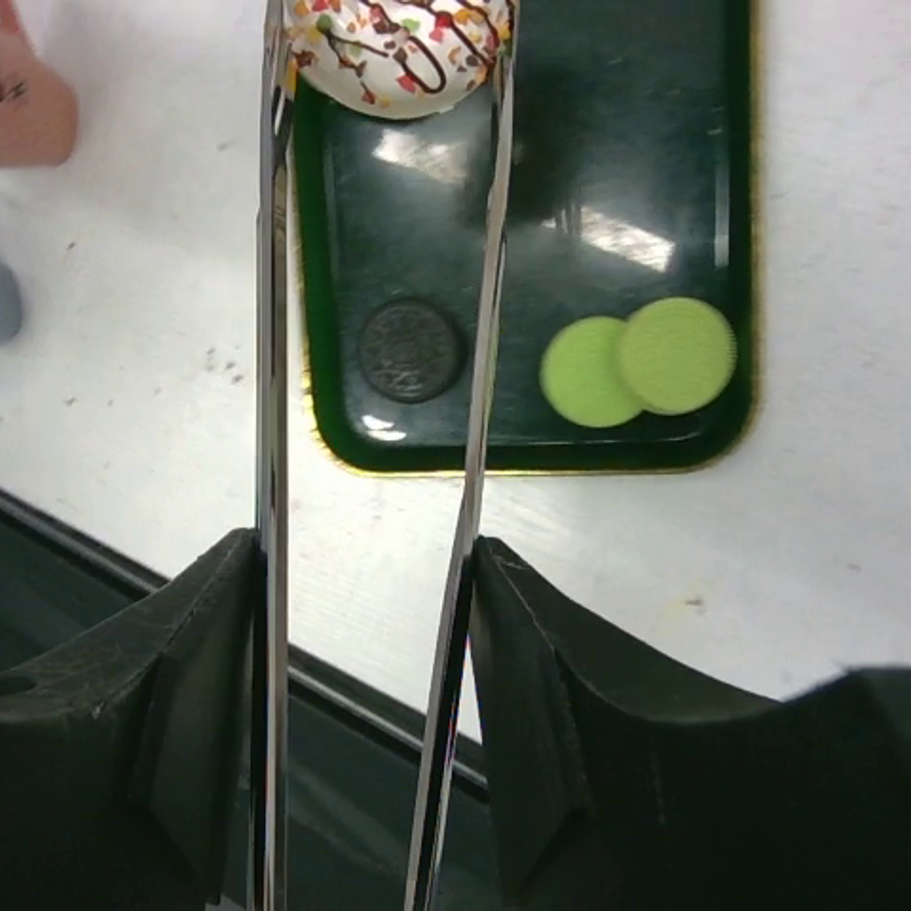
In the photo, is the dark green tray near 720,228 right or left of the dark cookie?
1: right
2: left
1
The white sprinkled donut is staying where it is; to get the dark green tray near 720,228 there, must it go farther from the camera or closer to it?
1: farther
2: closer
2
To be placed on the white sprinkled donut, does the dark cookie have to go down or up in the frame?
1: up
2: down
1
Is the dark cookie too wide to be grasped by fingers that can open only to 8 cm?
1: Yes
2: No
2
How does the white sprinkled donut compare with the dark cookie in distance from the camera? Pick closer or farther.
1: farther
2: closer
2
